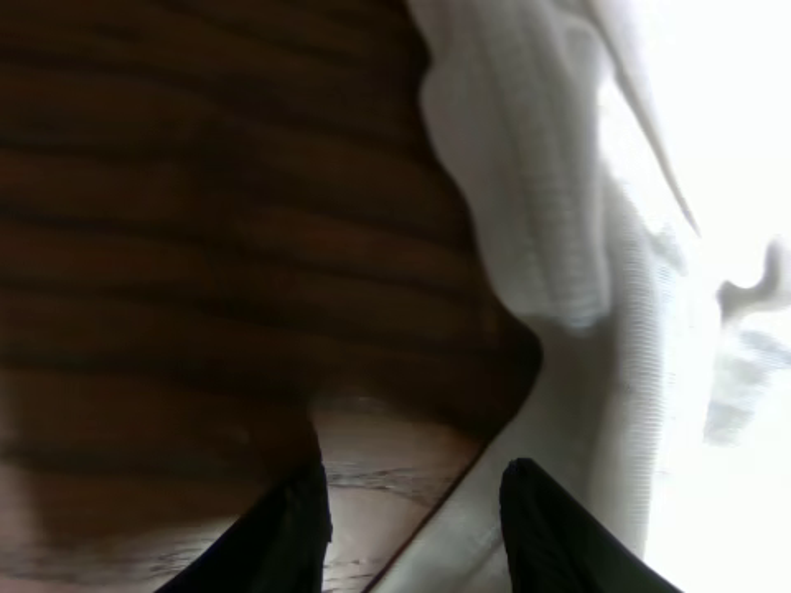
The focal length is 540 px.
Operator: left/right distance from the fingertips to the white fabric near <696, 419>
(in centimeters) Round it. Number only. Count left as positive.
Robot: -6
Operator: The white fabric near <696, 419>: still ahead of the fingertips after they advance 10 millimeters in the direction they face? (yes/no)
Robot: yes
